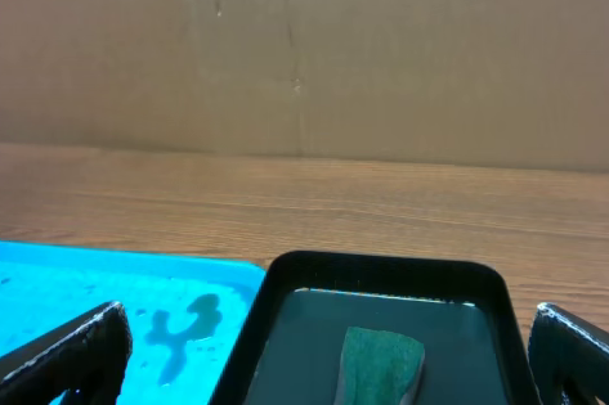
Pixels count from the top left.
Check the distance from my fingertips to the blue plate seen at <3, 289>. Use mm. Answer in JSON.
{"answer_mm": 432}
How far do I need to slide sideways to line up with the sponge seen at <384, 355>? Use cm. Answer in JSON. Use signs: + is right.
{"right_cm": 4.0}
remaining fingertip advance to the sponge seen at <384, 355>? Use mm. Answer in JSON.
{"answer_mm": 144}
